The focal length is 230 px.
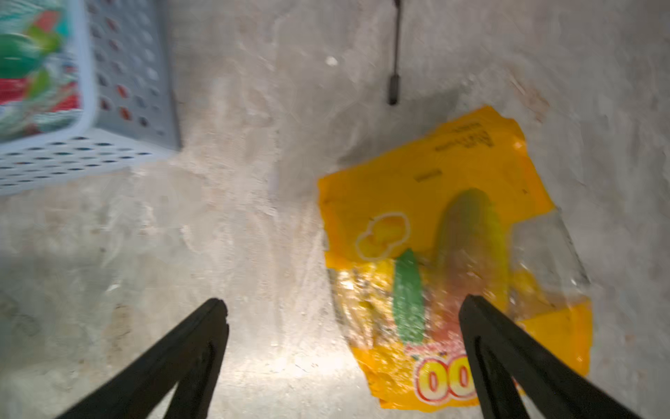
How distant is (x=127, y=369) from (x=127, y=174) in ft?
0.742

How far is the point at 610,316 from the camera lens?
204mm

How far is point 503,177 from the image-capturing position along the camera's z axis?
149 millimetres

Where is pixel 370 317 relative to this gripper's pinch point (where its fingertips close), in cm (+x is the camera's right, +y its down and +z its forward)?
(2.0, 1.4, 5.3)

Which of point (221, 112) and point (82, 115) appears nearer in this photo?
point (82, 115)

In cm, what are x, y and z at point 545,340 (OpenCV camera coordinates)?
(12.2, 7.3, 13.8)

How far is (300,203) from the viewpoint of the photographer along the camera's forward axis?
22.0cm

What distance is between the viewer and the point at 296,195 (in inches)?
8.68

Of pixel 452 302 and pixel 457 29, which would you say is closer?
pixel 452 302

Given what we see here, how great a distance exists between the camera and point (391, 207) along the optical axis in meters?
0.152

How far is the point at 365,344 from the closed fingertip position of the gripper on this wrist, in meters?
0.064

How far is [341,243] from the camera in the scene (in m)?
0.156

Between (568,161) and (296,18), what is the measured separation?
290 millimetres

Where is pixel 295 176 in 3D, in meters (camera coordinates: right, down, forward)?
(-0.040, -0.027, 0.222)

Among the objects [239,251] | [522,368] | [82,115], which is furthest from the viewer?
[239,251]

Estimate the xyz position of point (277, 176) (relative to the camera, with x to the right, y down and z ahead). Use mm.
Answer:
(-56, -27, 223)

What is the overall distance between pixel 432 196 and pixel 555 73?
205 millimetres

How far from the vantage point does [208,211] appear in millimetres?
220

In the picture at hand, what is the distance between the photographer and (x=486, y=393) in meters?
0.082

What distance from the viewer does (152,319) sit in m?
0.210

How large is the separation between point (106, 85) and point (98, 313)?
0.183 m

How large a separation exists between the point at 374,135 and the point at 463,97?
0.300 feet

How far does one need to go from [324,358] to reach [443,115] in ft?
0.762

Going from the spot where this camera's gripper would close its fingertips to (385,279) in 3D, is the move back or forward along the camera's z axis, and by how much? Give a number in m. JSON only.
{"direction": "forward", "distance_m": 0.052}

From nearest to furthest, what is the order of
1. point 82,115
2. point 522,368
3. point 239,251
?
1. point 522,368
2. point 82,115
3. point 239,251

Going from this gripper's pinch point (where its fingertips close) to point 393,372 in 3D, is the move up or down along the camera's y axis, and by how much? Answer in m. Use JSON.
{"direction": "down", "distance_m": 0.045}

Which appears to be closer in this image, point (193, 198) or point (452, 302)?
point (452, 302)
